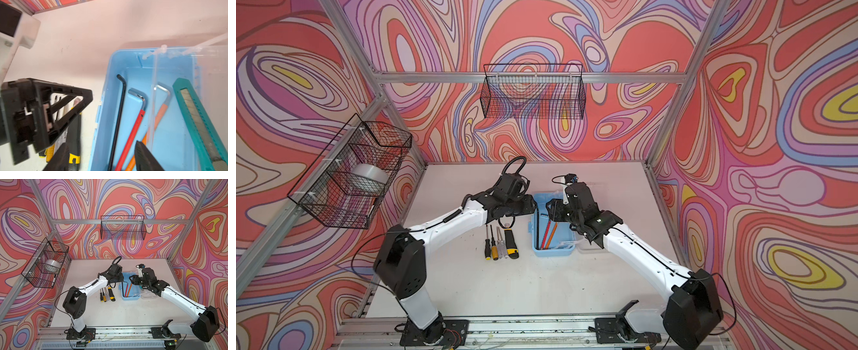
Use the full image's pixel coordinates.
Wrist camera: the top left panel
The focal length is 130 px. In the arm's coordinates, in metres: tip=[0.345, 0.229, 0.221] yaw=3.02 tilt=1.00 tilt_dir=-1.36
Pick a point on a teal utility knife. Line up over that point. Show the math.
Teal utility knife: pixel (203, 130)
Where the gripper would land: (145, 145)
Error right in the picture ~ 0.089 m
Error up in the picture ~ 0.017 m
Picture right, in the arm's axes = (cos(yaw), sin(yaw)) = (cos(3.02), sin(3.02)) = (-0.993, 0.121)
Picture up, in the arm's axes = (-sin(yaw), cos(yaw)) = (-0.121, -0.993)
Move = error right * picture right + error up * picture up = 0.089 * (-0.993, 0.121) + 0.017 * (-0.121, -0.993) = (-0.090, -0.006) m
Target = tip + move = (0.345, 0.229) + (-0.090, -0.006) = (0.255, 0.223) m
Distance to move = sqrt((-0.090)**2 + (-0.006)**2) = 0.090 m
Lined up to begin with (within 0.02 m)? 0.090 >= 0.02, so no
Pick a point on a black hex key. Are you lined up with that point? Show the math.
Black hex key: pixel (118, 120)
Where the gripper would land: (145, 145)
Error right in the picture ~ -0.049 m
Error up in the picture ~ 0.048 m
Picture right, in the arm's axes = (cos(yaw), sin(yaw)) = (cos(3.02), sin(3.02)) = (-0.993, 0.121)
Picture up, in the arm's axes = (-sin(yaw), cos(yaw)) = (-0.121, -0.993)
Move = error right * picture right + error up * picture up = -0.049 * (-0.993, 0.121) + 0.048 * (-0.121, -0.993) = (0.043, -0.054) m
Target = tip + move = (0.345, 0.229) + (0.043, -0.054) = (0.388, 0.175) m
Distance to move = sqrt(0.043**2 + (-0.054)**2) = 0.069 m
Lined up (within 0.02 m)? 0.069 >= 0.02, so no
